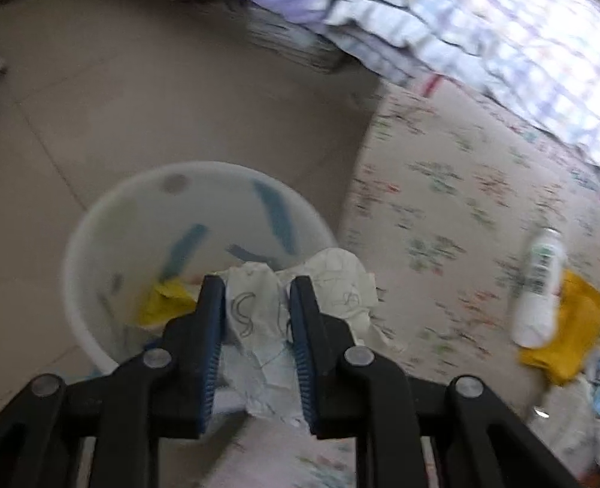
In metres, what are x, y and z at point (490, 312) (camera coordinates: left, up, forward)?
(-0.146, -0.056, 0.254)

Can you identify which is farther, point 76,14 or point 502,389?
point 76,14

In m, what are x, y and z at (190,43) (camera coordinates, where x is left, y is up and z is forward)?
(0.286, 0.534, 0.851)

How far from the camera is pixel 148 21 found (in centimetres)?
87.5

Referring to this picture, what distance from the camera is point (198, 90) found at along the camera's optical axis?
0.759 metres

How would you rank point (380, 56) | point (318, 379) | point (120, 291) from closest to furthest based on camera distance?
1. point (318, 379)
2. point (120, 291)
3. point (380, 56)

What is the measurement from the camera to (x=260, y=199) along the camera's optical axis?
291mm

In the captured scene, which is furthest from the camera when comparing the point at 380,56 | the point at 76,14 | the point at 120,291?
the point at 76,14

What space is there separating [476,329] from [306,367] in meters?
0.207

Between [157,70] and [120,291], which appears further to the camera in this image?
[157,70]

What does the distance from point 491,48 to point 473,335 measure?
35.1cm

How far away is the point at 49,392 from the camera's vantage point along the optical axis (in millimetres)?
61

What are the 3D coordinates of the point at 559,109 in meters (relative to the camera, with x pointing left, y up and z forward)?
(-0.332, 0.151, 0.355)

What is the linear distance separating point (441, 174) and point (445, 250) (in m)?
0.081

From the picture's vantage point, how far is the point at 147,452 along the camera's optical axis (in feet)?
0.177

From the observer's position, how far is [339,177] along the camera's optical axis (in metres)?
0.724

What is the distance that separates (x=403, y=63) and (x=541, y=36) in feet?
0.724

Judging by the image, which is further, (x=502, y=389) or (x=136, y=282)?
(x=136, y=282)

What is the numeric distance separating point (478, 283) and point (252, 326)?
216mm

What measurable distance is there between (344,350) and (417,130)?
30.7 cm

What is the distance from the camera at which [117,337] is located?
0.271 m

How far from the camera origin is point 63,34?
2.538 ft

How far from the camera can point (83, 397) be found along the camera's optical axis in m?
0.067
